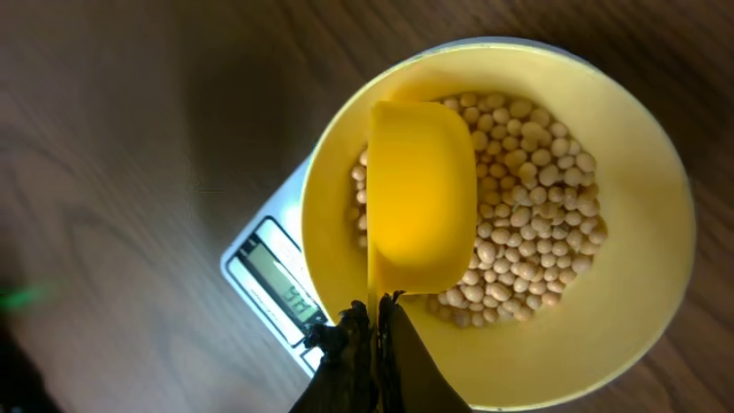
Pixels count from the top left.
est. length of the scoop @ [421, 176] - 5.5 centimetres.
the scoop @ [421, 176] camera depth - 10.2 centimetres.
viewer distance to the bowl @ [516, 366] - 13.4 centimetres.
